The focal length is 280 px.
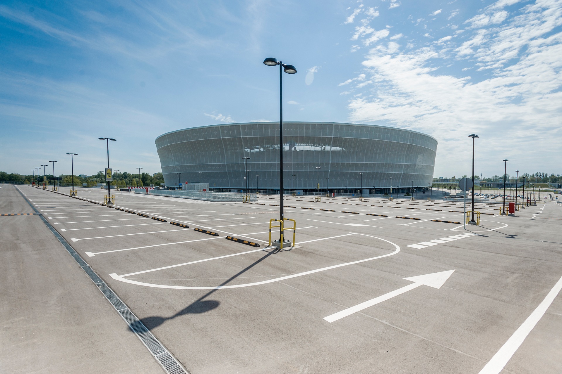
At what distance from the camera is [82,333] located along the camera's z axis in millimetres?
4914

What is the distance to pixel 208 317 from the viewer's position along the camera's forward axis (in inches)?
221

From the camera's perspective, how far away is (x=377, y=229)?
17594 mm

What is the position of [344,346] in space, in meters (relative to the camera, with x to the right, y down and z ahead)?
(1.06, 2.65, 4.69)

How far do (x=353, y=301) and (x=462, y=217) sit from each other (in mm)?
24365

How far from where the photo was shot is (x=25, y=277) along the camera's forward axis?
7746mm

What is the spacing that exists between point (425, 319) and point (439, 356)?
1.27 meters

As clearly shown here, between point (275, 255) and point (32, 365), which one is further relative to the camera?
point (275, 255)

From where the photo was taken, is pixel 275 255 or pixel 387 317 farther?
pixel 275 255

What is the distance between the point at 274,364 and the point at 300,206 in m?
31.6

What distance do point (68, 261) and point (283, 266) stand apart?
7.17 m

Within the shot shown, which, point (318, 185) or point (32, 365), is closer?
point (32, 365)

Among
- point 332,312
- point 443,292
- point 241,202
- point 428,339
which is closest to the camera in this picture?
point 428,339

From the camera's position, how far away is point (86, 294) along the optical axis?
664 centimetres

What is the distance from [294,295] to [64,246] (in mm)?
10516

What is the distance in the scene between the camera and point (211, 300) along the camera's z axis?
644 cm

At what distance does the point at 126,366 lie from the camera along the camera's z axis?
407cm

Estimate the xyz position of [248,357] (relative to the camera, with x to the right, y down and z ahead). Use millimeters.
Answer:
(-498, 2635, 4336)

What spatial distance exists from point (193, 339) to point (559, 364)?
5749mm

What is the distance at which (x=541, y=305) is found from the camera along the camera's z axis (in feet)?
21.1

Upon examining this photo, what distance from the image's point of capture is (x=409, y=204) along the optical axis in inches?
1844

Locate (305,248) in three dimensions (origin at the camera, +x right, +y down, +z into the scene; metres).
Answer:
(1.03, 2.62, 11.96)

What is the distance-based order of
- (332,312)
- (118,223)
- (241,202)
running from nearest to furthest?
(332,312), (118,223), (241,202)
